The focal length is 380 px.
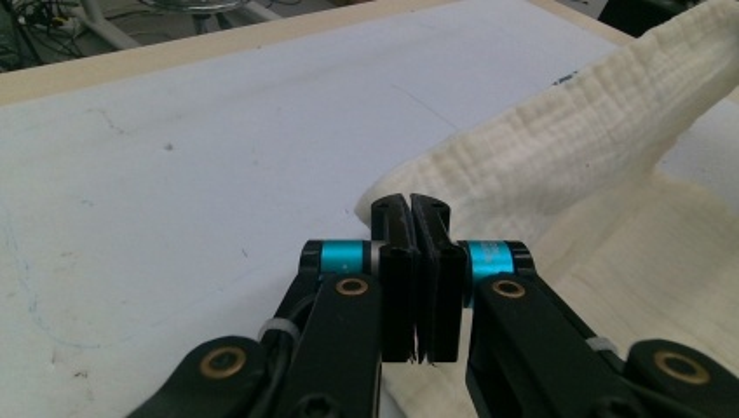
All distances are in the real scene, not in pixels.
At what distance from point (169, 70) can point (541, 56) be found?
384mm

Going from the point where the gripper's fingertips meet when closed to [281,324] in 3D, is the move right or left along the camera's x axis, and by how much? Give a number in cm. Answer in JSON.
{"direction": "left", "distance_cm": 2.6}

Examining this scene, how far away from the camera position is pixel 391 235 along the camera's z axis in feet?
0.295

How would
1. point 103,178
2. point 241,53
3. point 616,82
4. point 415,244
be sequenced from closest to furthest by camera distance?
point 415,244 < point 616,82 < point 103,178 < point 241,53

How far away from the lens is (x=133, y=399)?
0.504 feet

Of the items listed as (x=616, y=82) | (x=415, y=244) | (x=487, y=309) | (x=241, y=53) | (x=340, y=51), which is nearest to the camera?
(x=487, y=309)

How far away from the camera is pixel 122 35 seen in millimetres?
1286

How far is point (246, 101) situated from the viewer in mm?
296

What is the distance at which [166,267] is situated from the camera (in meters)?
0.194

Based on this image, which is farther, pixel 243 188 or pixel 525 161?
pixel 243 188

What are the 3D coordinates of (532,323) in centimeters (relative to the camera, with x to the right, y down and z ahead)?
(2.7, 1.9, 6.3)

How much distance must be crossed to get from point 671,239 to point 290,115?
28.8 cm

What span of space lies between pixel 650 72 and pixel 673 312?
0.139 m

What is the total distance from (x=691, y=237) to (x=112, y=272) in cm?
36.5

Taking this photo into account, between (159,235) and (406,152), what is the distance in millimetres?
171

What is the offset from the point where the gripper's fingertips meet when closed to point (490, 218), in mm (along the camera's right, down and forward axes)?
(47, -3, 65)

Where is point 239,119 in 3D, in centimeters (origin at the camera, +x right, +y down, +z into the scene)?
(-9.6, -6.7, 28.0)

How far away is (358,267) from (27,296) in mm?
182

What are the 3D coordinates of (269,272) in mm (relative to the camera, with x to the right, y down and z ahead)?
(-53, 34, 201)

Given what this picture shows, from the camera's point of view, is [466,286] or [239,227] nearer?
[466,286]

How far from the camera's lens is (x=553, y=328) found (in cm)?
6.2

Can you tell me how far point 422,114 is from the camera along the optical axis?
31.8 centimetres

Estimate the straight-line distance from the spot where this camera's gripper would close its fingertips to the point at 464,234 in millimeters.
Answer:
69

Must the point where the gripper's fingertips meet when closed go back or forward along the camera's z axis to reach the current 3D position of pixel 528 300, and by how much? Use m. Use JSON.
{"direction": "back", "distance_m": 0.045}

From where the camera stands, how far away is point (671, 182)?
306 mm

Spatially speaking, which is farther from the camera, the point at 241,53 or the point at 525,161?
the point at 241,53

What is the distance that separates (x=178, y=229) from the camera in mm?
210
